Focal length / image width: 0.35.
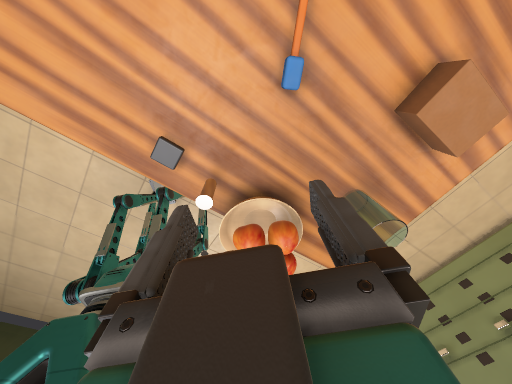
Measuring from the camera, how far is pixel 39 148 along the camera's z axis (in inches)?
47.47

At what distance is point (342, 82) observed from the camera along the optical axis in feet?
1.090

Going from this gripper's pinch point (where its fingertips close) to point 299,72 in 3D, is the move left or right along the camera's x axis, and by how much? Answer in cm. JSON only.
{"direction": "right", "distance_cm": 7.1}

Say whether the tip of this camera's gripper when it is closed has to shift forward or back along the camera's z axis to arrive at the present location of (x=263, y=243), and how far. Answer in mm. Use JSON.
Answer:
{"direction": "forward", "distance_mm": 208}

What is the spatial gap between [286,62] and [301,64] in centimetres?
2.3

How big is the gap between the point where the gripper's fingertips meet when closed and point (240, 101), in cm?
24.8

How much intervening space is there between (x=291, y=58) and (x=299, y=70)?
0.067ft

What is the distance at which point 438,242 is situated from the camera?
69.54 inches

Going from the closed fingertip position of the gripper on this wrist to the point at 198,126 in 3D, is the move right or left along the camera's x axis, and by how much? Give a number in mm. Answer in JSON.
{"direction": "left", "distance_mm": 100}

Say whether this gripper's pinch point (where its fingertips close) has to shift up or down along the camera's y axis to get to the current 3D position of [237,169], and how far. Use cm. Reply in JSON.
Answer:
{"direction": "up", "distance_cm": 5.8}

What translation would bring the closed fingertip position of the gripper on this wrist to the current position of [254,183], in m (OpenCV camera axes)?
(0.001, -0.030, 0.257)

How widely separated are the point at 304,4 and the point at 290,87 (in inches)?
4.09

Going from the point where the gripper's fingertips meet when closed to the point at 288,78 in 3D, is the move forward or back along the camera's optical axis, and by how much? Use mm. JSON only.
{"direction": "forward", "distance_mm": 145}

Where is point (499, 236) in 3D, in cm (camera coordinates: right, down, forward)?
(203.2, 37.1, 163.3)

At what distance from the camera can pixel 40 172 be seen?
127.8 cm

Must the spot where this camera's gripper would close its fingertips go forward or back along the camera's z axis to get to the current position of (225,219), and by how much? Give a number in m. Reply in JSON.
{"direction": "forward", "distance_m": 0.248}

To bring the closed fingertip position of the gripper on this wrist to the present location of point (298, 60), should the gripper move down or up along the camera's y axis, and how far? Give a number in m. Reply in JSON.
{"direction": "up", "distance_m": 0.209}

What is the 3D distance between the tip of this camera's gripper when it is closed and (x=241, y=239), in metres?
0.211

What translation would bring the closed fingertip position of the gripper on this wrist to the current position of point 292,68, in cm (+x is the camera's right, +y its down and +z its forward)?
(6.0, -20.0, 13.9)

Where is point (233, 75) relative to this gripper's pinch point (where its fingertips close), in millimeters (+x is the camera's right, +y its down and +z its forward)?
(-32, -203, 162)
